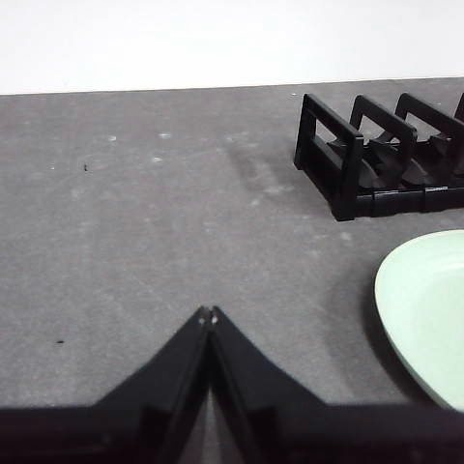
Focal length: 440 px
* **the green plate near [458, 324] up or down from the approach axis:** down
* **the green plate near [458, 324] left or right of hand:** right
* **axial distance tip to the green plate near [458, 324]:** 12.9 cm
